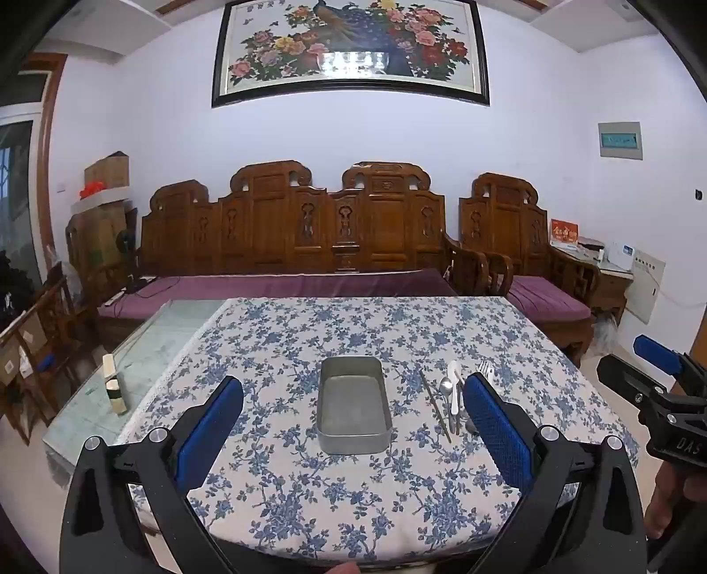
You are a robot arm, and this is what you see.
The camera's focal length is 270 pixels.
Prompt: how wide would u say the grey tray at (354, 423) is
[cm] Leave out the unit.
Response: 13.4

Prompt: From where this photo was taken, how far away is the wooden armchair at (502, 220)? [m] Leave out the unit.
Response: 1.511

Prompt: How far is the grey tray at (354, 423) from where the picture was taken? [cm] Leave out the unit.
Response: 45.7

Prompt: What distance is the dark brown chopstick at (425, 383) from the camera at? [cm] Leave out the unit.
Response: 55.5

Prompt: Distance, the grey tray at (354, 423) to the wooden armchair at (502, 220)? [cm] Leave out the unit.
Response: 160.6

